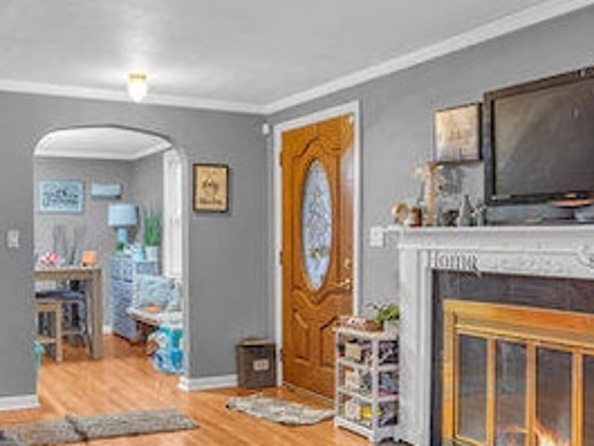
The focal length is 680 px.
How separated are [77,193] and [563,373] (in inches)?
273

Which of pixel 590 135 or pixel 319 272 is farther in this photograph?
pixel 319 272

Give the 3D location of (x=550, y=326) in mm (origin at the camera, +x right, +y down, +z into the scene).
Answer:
(1164, 487, 3450)

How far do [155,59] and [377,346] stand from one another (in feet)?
7.26

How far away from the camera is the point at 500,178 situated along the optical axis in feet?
11.8

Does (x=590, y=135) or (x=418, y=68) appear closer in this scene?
(x=590, y=135)

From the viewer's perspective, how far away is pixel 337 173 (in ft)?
16.7

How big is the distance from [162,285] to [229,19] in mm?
4276

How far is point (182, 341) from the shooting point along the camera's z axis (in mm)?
5600

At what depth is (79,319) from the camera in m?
7.32

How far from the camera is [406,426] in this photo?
13.6ft

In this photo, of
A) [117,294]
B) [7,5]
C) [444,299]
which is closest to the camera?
[7,5]

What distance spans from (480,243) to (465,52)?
111 cm

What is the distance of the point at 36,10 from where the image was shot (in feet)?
10.5

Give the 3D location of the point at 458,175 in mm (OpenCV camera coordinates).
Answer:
(885, -266, 4070)

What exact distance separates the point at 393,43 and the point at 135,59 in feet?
5.08

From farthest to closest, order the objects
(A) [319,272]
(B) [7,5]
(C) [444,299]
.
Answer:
(A) [319,272] > (C) [444,299] > (B) [7,5]

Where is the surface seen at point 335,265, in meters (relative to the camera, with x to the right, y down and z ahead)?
(0.25, 0.31, 5.12)

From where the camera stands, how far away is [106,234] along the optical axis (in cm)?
908

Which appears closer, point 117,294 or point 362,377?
point 362,377

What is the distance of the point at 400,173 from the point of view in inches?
177

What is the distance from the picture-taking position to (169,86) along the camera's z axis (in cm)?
497

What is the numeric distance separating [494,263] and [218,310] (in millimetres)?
2616
